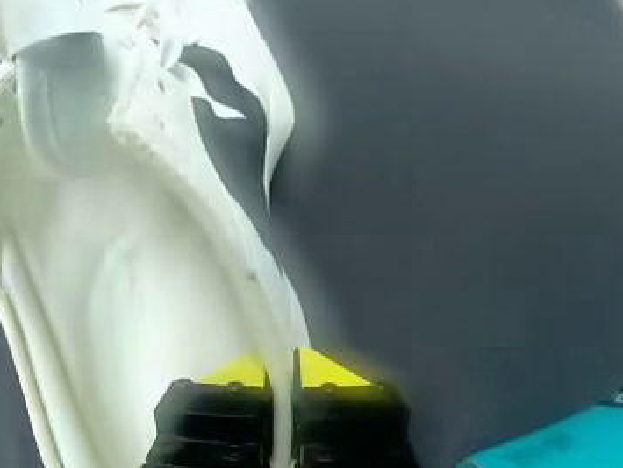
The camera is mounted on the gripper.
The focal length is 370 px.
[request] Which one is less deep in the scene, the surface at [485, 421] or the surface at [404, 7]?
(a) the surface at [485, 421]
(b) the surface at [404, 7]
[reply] (a)
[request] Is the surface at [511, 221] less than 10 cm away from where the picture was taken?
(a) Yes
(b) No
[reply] (b)
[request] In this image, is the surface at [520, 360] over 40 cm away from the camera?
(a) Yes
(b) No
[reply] (b)
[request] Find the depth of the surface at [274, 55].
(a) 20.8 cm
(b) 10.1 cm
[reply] (a)
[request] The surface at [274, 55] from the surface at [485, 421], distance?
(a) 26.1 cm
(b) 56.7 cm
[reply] (a)
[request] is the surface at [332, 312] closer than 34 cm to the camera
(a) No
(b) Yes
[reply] (b)
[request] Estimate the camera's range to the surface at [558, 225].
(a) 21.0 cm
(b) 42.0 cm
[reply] (a)
